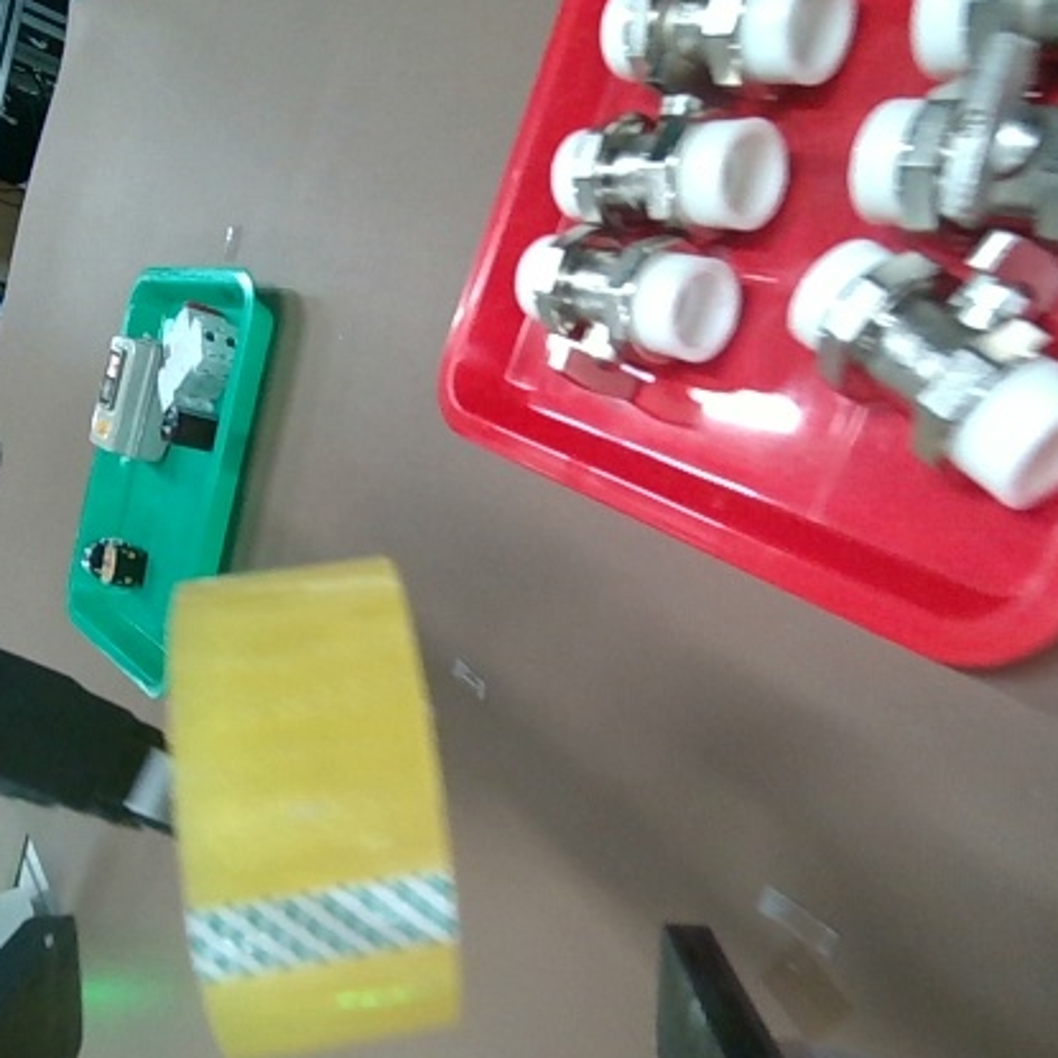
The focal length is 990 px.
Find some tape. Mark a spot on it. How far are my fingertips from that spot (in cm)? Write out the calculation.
Where the fingertips would meet: pixel (379, 947), depth: about 16.4 cm
Tape: pixel (317, 865), depth: about 18.6 cm
Forward = object depth - fingertip depth = 18.6 - 16.4 = 2.2 cm
Right of the fingertips: about -1.3 cm
Down from the fingertips: about -0.7 cm
Distance = sqrt(forward^2 + right^2 + down^2) = sqrt(2.2^2 + (-1.3)^2 + (-0.7)^2) = 2.6 cm
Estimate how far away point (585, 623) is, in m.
0.461
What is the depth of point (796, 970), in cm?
36.1
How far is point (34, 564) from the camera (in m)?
1.109
